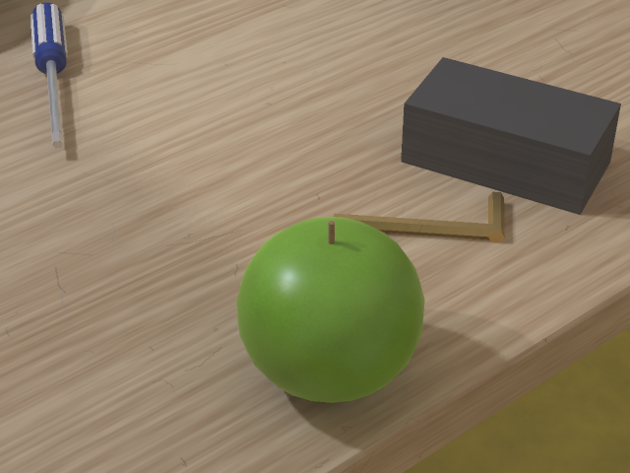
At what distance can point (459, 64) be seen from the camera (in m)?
0.685

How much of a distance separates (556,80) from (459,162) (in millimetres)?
117

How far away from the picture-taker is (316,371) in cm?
50.4

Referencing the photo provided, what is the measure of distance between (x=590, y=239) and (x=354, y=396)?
0.174 metres

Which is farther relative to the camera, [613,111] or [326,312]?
[613,111]

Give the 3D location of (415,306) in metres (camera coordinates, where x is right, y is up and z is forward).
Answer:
(0.041, -0.029, 0.517)

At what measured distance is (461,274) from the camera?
0.608 m

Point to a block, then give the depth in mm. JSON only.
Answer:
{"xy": [510, 134], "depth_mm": 635}

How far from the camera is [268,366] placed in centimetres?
51.5

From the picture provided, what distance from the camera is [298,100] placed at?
0.726m

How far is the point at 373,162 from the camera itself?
679mm

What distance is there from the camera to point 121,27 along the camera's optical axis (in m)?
0.789

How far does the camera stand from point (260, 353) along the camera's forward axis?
51.5 cm

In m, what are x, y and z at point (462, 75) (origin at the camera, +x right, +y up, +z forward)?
(0.078, 0.086, 0.677)

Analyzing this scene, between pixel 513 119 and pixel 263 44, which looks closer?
pixel 513 119

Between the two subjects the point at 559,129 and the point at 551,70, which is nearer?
the point at 559,129

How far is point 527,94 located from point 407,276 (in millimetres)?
187

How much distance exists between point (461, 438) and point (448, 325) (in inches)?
34.35
